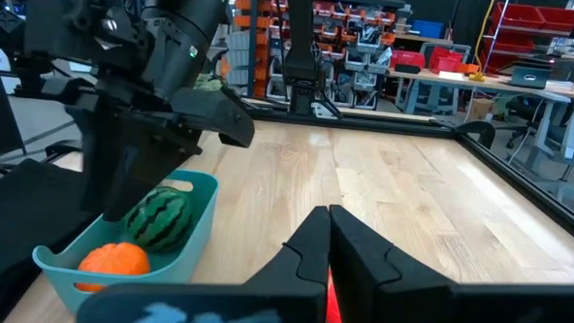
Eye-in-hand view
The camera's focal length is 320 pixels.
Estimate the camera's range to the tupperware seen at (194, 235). The camera is 0.268 meters from the tupperware seen at (194, 235).
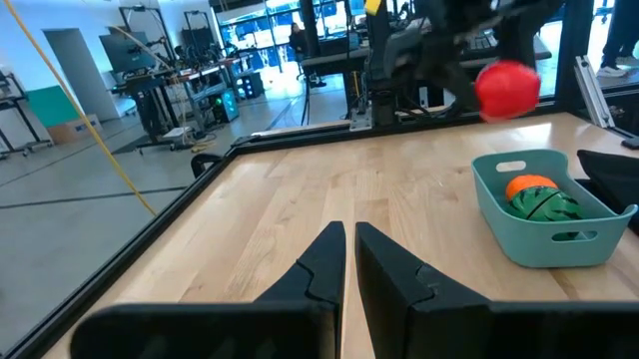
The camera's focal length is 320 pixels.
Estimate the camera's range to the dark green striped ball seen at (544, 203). The camera is 0.306 meters from the dark green striped ball seen at (544, 203).
